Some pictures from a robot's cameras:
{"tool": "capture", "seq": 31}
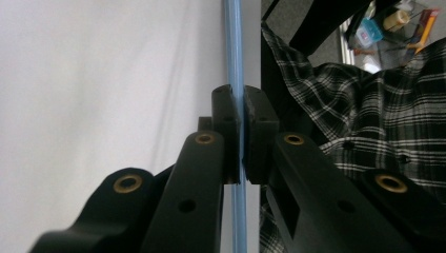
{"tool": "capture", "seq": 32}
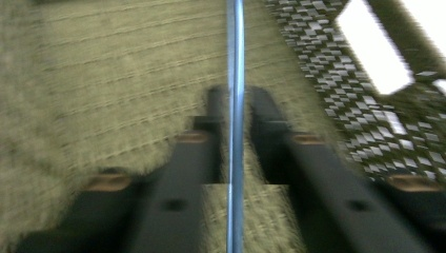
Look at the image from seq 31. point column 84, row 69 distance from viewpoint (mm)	229
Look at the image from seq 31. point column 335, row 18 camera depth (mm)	383
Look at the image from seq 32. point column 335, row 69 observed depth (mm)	226
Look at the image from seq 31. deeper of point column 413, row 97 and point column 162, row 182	point column 413, row 97
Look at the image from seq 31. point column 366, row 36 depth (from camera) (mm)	1143
